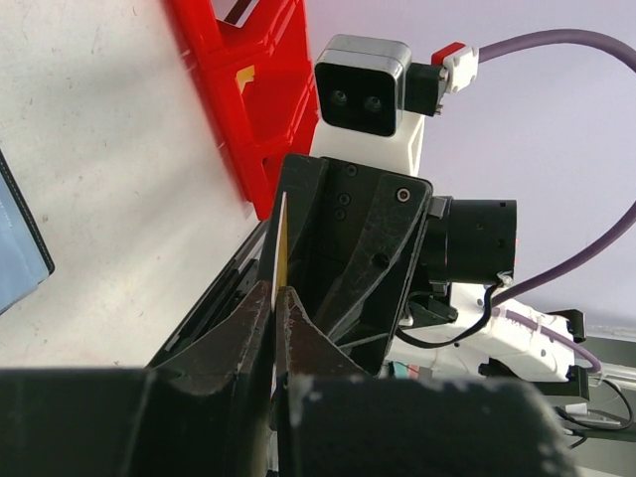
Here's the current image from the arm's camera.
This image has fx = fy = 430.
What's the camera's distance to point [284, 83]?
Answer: 57.5 cm
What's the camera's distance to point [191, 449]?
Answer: 4.7 cm
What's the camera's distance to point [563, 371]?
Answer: 43.5 cm
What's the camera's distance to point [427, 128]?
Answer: 71.3 cm
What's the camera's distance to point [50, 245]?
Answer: 29.3 cm
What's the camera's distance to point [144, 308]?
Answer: 41.2 cm
